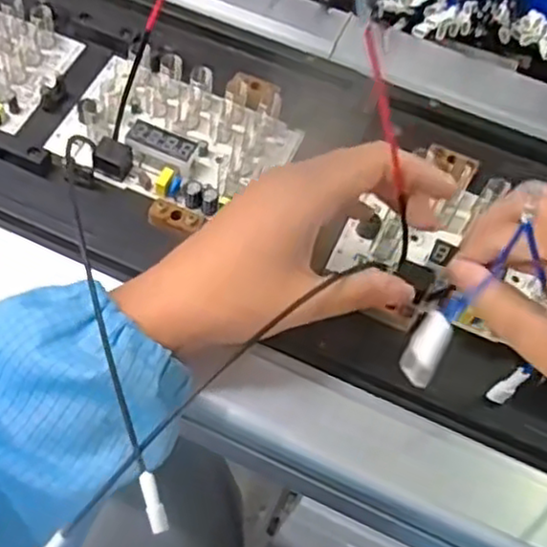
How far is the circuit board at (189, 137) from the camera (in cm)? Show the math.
Opposite edges: (79, 100), (292, 160)
Physical size ≈ 13.2 cm
Size in pixels = sqrt((292 - 79)^2 + (160 - 100)^2) = 221 px
Focal length ≈ 690 px
Depth = focal length * physical size / size in pixels = 690 * 13.2 / 221 = 41.2 cm
